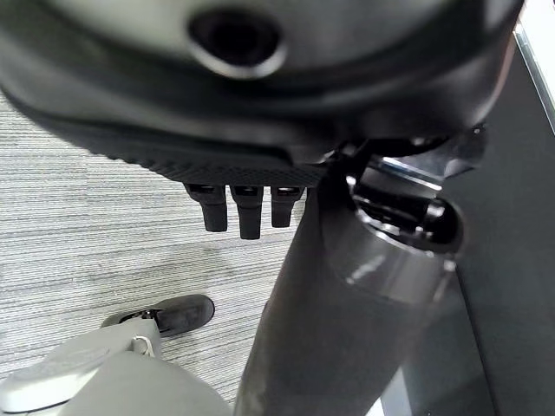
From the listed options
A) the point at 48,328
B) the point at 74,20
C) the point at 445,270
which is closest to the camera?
the point at 74,20

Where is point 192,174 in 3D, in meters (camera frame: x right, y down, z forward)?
(-0.029, -0.013, 0.078)

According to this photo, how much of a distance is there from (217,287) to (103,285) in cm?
20.3

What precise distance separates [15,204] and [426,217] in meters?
0.64

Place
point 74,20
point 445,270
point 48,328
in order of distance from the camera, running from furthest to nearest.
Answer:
point 48,328, point 445,270, point 74,20

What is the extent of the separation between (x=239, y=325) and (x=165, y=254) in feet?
0.71

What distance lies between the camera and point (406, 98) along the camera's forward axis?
0.05 metres

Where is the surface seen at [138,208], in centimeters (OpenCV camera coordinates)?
(-29.8, -1.9, 51.9)

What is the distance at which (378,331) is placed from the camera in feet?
0.22

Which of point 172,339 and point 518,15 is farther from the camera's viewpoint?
point 172,339

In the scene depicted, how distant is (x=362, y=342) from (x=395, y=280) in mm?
21

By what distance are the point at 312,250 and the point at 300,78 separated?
40 mm

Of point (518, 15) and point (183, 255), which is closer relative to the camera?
point (518, 15)

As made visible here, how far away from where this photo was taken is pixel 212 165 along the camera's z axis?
0.07 meters

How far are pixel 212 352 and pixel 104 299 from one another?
0.23 m

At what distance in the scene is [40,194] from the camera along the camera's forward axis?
1.539 ft

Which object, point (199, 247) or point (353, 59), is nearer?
point (353, 59)

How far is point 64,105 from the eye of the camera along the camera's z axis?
2.00 inches

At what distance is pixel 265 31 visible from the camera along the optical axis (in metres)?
0.04

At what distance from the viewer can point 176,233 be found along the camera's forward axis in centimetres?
53.8

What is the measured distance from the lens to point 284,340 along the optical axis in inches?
3.20

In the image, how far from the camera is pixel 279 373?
0.09 m

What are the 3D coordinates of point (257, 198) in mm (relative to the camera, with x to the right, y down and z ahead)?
(-16, -10, 131)
